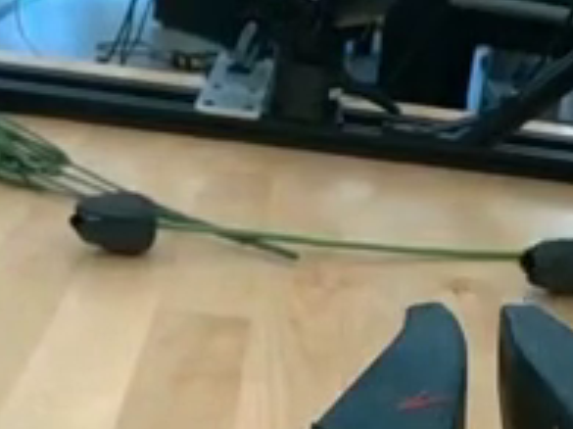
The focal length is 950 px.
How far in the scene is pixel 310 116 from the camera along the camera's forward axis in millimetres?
766

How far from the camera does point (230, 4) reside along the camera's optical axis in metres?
1.293

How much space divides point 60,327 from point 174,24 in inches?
36.62

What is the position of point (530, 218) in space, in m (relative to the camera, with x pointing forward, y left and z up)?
(0.682, -0.179, -0.003)

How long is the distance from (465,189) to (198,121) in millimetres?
218

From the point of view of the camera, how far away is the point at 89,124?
76.0 centimetres

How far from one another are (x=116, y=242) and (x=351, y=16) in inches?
10.54

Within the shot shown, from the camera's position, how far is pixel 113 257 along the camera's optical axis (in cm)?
55.5

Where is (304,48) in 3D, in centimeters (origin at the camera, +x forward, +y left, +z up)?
(73.3, -1.5, 12.8)

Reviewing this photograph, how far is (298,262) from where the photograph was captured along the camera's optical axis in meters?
0.572

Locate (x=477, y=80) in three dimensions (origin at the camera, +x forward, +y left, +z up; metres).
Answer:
(1.232, -0.253, 0.176)

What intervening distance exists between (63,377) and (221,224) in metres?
0.194

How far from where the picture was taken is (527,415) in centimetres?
9.0

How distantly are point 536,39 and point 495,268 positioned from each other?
0.671 metres

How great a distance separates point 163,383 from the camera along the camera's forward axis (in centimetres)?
44.3

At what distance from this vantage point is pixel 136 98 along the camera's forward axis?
789 mm

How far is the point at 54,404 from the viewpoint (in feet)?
1.376
